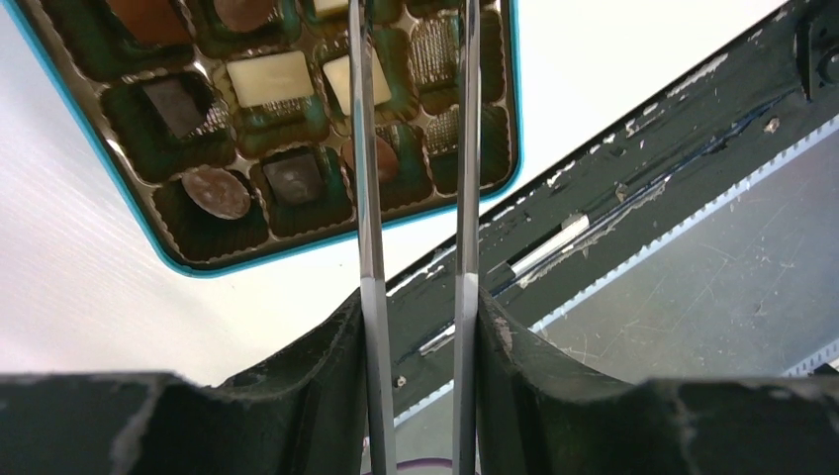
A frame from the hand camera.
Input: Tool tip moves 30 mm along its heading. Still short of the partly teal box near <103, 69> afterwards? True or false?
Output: True.
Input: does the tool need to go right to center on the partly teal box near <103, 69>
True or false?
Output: False.
